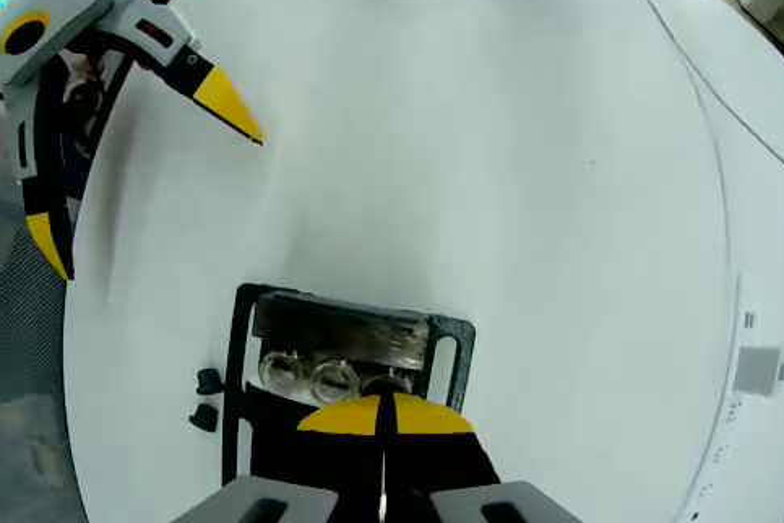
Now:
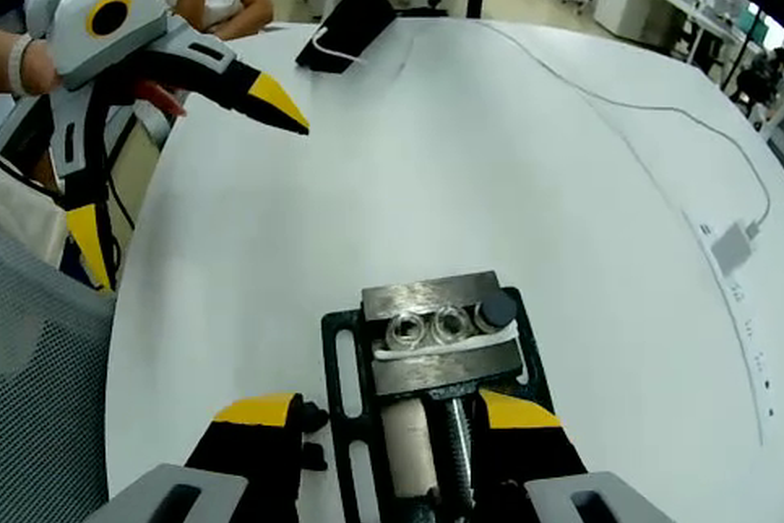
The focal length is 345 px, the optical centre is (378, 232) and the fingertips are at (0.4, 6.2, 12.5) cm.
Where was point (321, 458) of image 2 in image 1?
[215, 421]
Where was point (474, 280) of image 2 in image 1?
[390, 328]
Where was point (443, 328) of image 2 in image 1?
[326, 385]
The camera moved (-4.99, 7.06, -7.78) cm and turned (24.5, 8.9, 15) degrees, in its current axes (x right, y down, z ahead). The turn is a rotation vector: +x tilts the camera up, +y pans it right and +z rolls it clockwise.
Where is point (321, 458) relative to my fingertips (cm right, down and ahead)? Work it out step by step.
Match in image 1: (215, 421)
Lens distortion: too large to triangulate
Depth by eye ≈ 16.6 cm
Right of the camera ≈ -3.3 cm
Down from the camera ≈ 13.0 cm
From the fingertips = (right, down, depth) − fingertips = (-3.3, 13.0, 16.6) − (0.4, 6.2, 12.5) = (-3.7, 6.8, 4.1) cm
Between the fingers? no
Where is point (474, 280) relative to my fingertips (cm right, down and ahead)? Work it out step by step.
Match in image 1: (390, 328)
Lens distortion: small
Corrected for the turn = (390, 328) rotated by (-24.5, -8.9, -15) degrees = (386, 519)
Parallax in y = 519 − 280 = 239 px
Pixels from centre = 519 − 232 = 287 px
Depth = (focal length × move down − pixels from centre × move ahead) / parallax = (345 × 7.06 − 287 × (-7.78)) / 239 = (2435.7 − (-2232.86)) / 239 = 4668.56 / 239 = 19.5 cm
Right of the camera ≈ 5.6 cm
Down from the camera ≈ 2.8 cm
From the fingertips = (right, down, depth) − fingertips = (5.6, 2.8, 19.5) − (0.4, 6.2, 12.5) = (5.2, -3.4, 7.0) cm
Between the fingers? no
